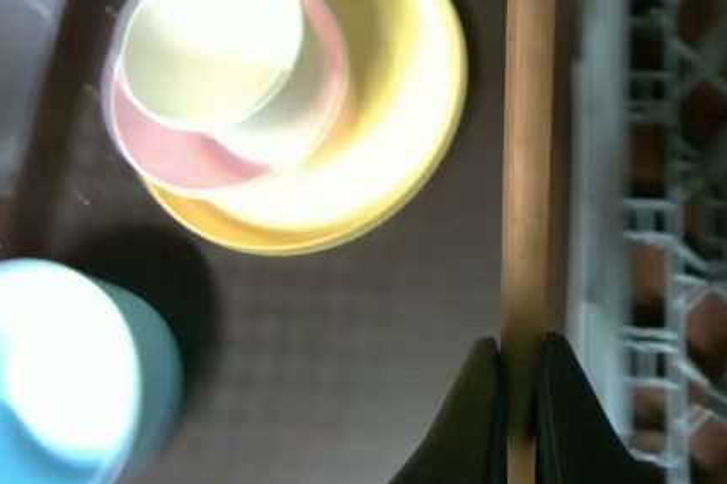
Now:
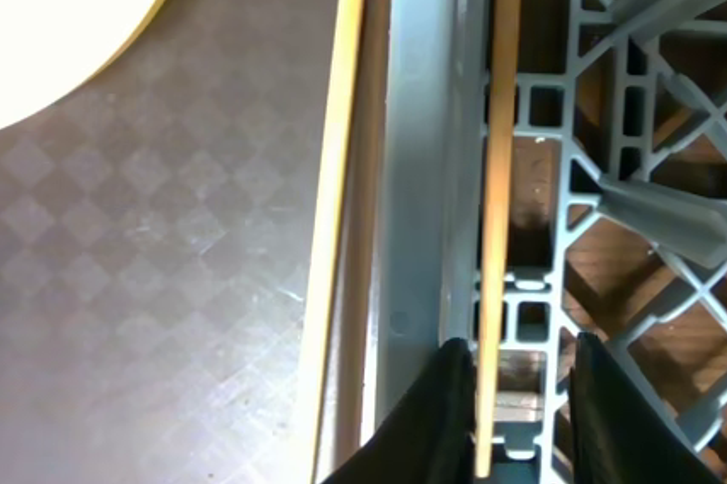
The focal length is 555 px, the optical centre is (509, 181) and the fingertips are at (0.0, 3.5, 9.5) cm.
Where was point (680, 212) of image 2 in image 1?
out of view
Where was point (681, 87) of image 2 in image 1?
out of view
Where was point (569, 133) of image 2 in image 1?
[677, 236]
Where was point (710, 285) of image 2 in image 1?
out of view
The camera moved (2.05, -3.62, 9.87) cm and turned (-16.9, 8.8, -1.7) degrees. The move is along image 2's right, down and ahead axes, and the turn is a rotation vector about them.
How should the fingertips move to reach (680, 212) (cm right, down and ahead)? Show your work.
Same point in image 1: out of view, so can't triangulate
Depth ≈ 11.8 cm
Right of the camera = (x - centre x) · depth / focal length = (680 - 509) · 11.8 / 555 = 3.6 cm
Down from the camera = (y - centre y) · depth / focal length = (212 - 181) · 11.8 / 555 = 0.7 cm
Offset = (right, down, depth) - fingertips = (3.6, 0.7, 11.8) - (0.0, 3.5, 9.5) = (3.6, -2.8, 2.3) cm
Between the fingers? no
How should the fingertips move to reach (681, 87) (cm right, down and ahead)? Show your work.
Same point in image 1: out of view, so can't triangulate
Depth ≈ 17.2 cm
Right of the camera = (x - centre x) · depth / focal length = (681 - 509) · 17.2 / 555 = 5.3 cm
Down from the camera = (y - centre y) · depth / focal length = (87 - 181) · 17.2 / 555 = -2.9 cm
Offset = (right, down, depth) - fingertips = (5.3, -2.9, 17.2) - (0.0, 3.5, 9.5) = (5.3, -6.4, 7.7) cm
Between the fingers? no
